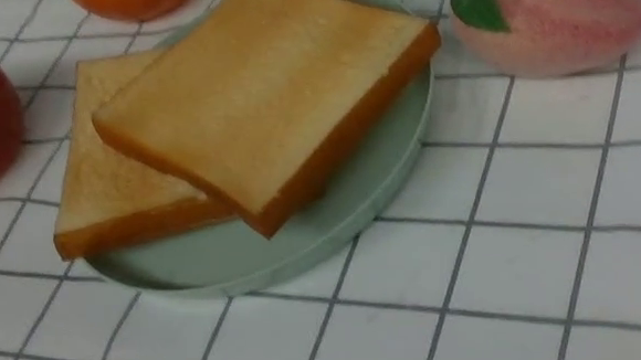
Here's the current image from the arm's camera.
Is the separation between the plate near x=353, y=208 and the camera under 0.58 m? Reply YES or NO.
YES
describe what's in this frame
Two slices of toast overlap on a pale green plate on a white cloth with a dark grid, with parts of a pink peach-like fruit and red and orange round objects at the edges.
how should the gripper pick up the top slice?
Gently, by its opposite edges
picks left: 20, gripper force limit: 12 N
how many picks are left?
20 picks
